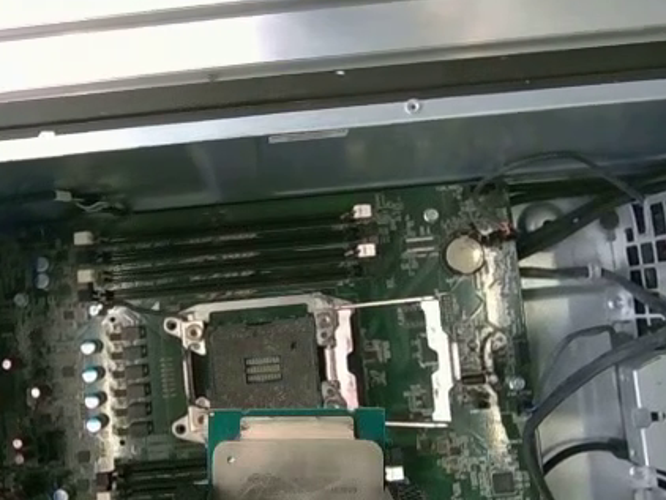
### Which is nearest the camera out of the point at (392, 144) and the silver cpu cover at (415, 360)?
The point at (392, 144).

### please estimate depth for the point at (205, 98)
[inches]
7.6 in.

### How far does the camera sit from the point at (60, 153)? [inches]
7.4 in.

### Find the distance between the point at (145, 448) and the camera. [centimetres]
32.2 cm.

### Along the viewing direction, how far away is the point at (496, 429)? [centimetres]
34.2 cm.

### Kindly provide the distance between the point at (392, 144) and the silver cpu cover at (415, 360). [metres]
0.130 m.

